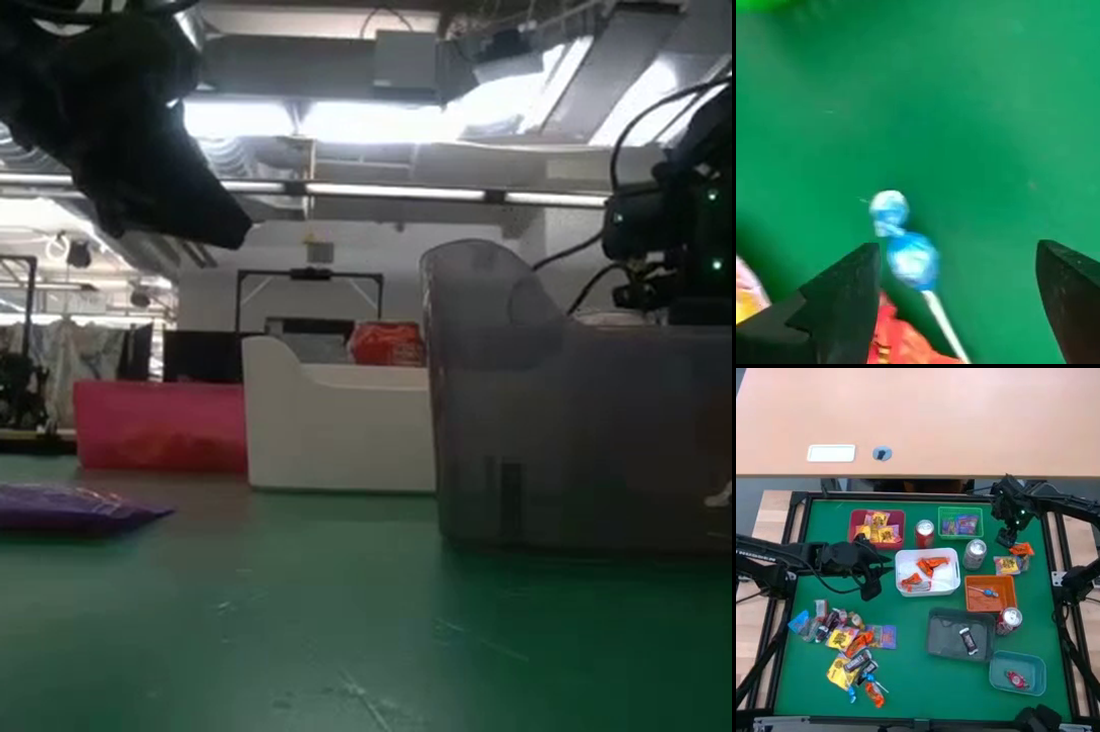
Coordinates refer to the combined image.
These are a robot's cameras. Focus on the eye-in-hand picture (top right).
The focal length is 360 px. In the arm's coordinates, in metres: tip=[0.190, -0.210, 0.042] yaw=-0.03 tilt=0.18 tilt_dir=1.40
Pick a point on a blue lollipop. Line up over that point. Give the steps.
Blue lollipop: at (909, 260)
Going straight down, the gripper lands at: (943, 223)
Offset right in the image ~ -0.015 m
Offset up in the image ~ -0.012 m
Image right, in the arm's axes = (cos(yaw), sin(yaw)) = (cos(-0.03), sin(-0.03)) = (1.000, -0.030)
Image up, in the arm's axes = (-sin(yaw), cos(yaw)) = (0.030, 1.000)
Move = offset right * image right + offset up * image up = -0.015 * (1.000, -0.030) + (-0.012) * (0.030, 1.000) = (-0.015, -0.012) m
Goal = tip + move = (0.190, -0.210) + (-0.015, -0.012) = (0.175, -0.222) m
Distance to move = sqrt((-0.015)**2 + (-0.012)**2) = 0.019 m
Already lined up (within 0.02 m)? 0.019 < 0.02, so yes
